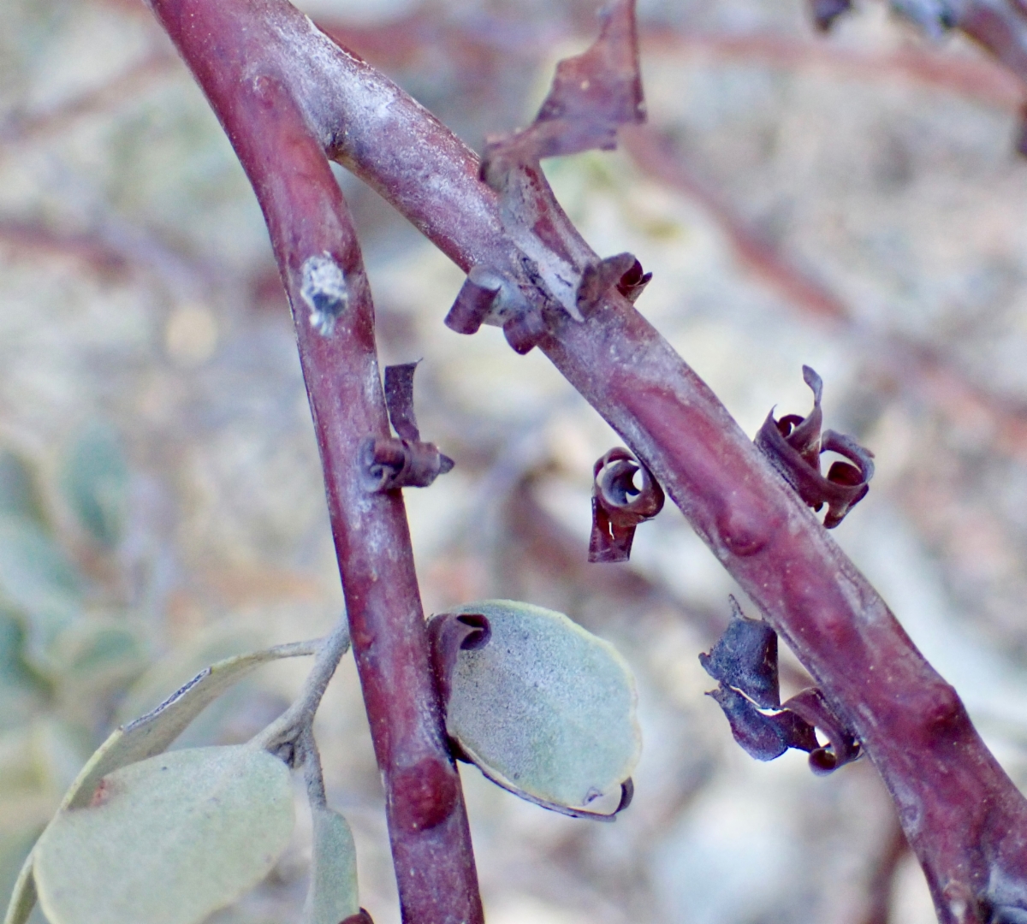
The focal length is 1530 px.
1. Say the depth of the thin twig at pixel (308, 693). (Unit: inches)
Around 6 inches
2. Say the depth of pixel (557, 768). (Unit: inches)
Around 5 inches
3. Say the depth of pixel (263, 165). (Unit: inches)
Around 6 inches
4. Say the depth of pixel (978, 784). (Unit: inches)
Around 5 inches
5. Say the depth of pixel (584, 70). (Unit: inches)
Around 5 inches
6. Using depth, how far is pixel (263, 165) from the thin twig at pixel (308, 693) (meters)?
Around 0.05 meters
